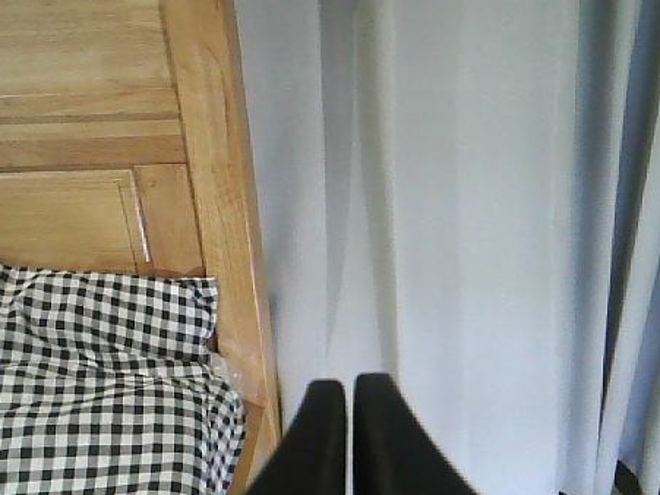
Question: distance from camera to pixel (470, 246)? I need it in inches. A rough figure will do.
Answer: Looks like 38 inches.

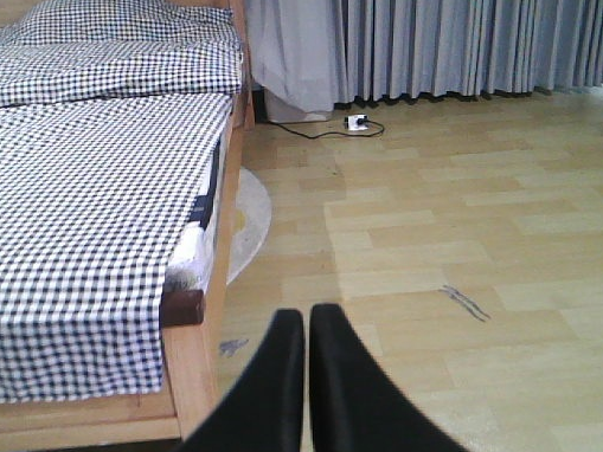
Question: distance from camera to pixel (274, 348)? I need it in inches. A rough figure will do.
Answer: Looks like 4 inches.

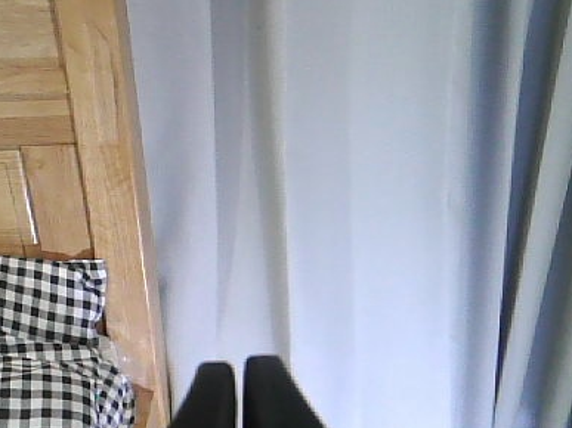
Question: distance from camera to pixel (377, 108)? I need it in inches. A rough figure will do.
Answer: Looks like 36 inches.

